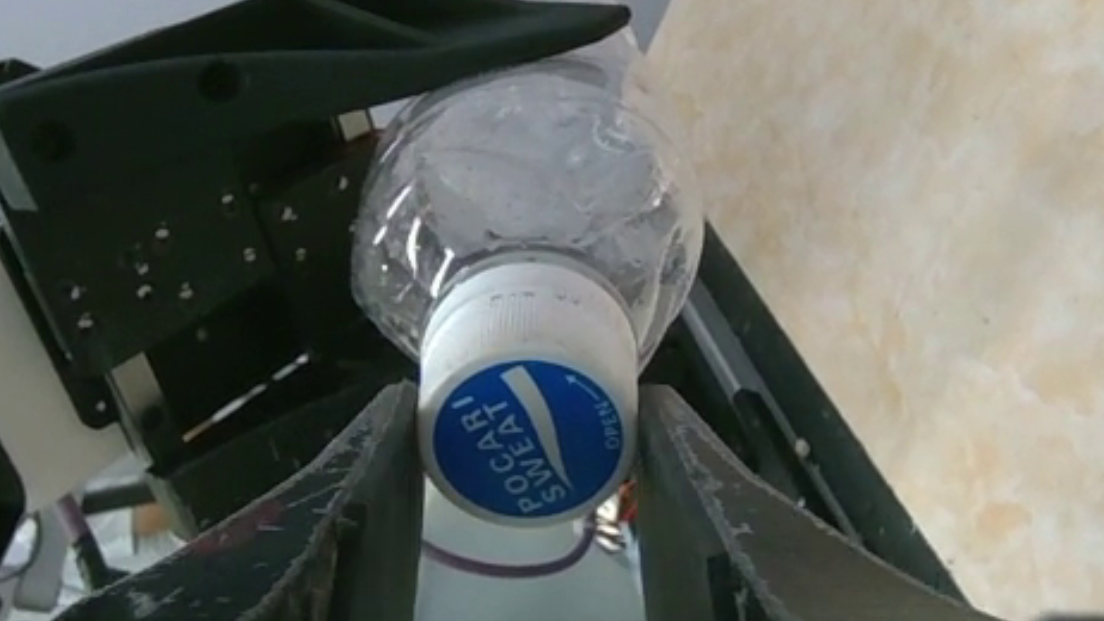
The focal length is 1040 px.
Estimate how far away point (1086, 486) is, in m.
0.335
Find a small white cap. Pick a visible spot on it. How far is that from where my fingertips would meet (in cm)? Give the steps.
Where the fingertips would meet: pixel (534, 400), depth: about 14.9 cm
Small white cap: pixel (529, 347), depth: about 13.2 cm
Forward = object depth - fingertip depth = 13.2 - 14.9 = -1.7 cm
Right of the fingertips: about 0.0 cm
Down from the fingertips: about -0.9 cm
Total distance = sqrt(forward^2 + right^2 + down^2) = sqrt((-1.7)^2 + 0.0^2 + (-0.9)^2) = 1.9 cm
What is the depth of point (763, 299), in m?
0.536
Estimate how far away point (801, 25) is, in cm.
56.5
